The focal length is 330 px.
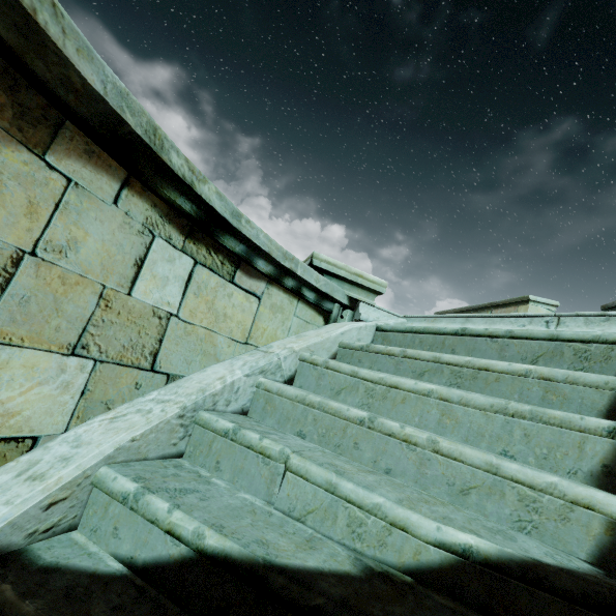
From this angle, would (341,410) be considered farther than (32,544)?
Yes

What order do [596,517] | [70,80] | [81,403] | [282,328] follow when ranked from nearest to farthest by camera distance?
1. [596,517]
2. [70,80]
3. [81,403]
4. [282,328]

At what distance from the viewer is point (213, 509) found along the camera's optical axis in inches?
54.1

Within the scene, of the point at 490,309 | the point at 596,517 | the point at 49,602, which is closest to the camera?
the point at 49,602

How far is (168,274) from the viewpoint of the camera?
2.18m

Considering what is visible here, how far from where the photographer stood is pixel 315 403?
204 cm

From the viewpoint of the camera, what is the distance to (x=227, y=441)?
181 cm

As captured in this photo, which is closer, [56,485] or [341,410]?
[56,485]

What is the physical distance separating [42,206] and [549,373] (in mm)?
2694

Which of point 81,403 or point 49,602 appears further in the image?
point 81,403

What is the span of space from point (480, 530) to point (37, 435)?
6.68 ft

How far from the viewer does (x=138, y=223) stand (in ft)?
6.31

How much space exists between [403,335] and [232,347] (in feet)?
5.12

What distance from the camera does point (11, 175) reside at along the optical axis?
1367 millimetres

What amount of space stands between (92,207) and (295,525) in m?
1.78

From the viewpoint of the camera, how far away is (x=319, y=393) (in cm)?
248

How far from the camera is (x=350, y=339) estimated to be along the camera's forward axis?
316 cm

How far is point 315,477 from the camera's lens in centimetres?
150

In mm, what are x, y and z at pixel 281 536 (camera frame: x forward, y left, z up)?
(1296, 105, -906)

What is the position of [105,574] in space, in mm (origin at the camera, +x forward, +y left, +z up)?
(1226, 752, -989)

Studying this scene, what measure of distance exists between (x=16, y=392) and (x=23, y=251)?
0.64 metres

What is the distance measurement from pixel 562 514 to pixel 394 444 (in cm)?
71

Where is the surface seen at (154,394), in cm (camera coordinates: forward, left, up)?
(195, 89, -51)
